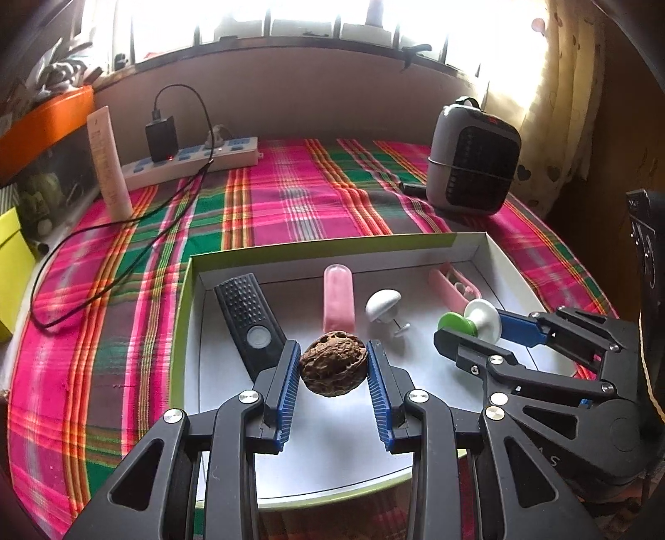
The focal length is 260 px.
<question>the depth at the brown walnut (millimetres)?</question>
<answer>roughly 102 millimetres</answer>
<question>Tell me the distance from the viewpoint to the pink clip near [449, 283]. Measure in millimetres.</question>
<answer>roughly 176 millimetres</answer>
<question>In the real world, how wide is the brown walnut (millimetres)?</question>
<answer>roughly 31 millimetres</answer>
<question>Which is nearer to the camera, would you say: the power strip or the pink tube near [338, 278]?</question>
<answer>the pink tube</answer>
